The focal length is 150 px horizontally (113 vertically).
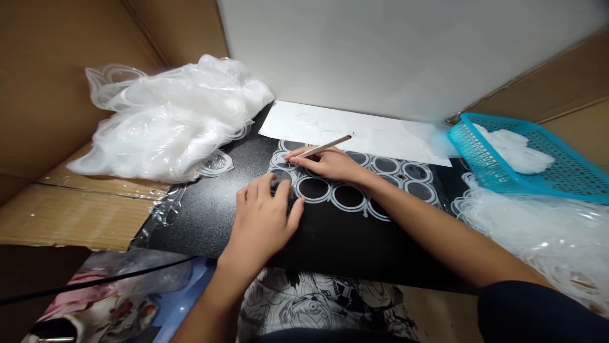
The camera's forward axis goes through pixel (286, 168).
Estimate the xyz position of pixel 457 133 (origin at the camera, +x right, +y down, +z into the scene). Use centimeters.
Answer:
(44.0, -11.8, 38.2)

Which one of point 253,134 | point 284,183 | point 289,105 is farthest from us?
point 289,105

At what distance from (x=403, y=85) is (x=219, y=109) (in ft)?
1.608

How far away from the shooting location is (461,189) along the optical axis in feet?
1.078

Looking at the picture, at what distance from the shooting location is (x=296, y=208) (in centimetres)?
22.9

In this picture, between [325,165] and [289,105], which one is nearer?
[325,165]

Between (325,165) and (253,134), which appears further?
(253,134)

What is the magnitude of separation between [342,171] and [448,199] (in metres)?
0.264

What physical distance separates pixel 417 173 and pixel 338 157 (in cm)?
23.2

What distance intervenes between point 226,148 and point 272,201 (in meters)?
0.204

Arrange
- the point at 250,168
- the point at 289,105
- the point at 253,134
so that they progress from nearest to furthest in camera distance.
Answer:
the point at 250,168 → the point at 253,134 → the point at 289,105

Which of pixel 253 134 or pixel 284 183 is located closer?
pixel 284 183

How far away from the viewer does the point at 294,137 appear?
1.174 ft

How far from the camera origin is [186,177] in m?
0.264

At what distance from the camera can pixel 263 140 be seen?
0.349m

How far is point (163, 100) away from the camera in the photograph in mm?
246

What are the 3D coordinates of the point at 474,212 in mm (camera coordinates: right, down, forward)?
(368, 115, 291)

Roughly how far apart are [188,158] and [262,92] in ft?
0.931

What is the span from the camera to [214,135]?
0.944 ft

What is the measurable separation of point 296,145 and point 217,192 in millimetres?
214

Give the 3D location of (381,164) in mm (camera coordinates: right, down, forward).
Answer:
(217, -13, 338)

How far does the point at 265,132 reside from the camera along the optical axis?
35.6 centimetres

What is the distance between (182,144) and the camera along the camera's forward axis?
25.3 cm
